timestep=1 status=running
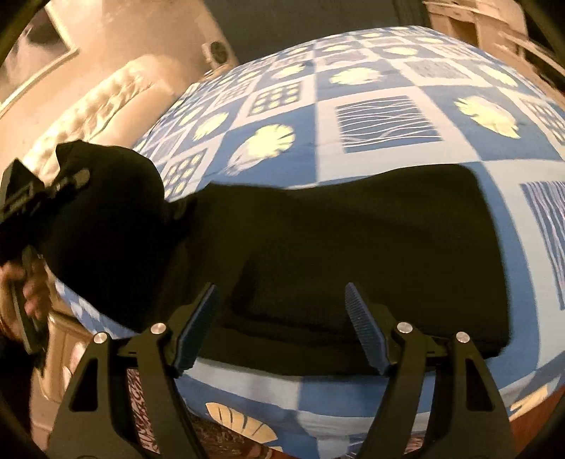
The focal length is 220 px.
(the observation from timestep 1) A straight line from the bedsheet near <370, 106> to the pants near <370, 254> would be 30.4 cm long.
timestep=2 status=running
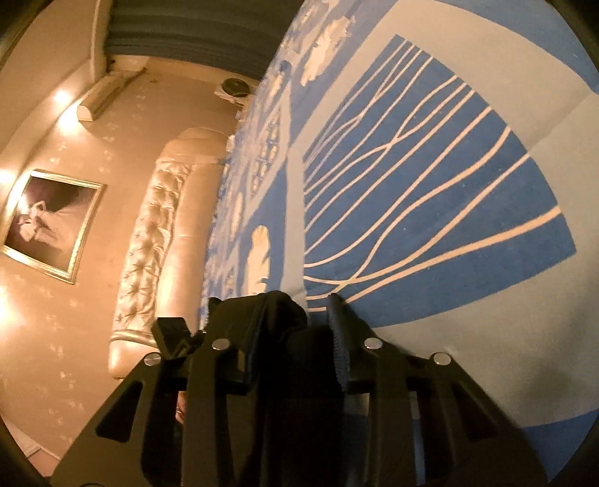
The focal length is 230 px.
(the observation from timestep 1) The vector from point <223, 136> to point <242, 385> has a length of 51.4 cm.
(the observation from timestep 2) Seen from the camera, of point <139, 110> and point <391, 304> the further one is point <139, 110>.
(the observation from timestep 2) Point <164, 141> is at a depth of 187.1 cm.
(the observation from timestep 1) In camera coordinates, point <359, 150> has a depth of 27.5 cm.
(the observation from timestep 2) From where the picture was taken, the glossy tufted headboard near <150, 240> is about 133.1 cm away.
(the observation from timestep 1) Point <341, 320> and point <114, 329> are 38.5 cm apart.
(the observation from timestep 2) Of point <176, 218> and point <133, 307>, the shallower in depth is point <133, 307>.
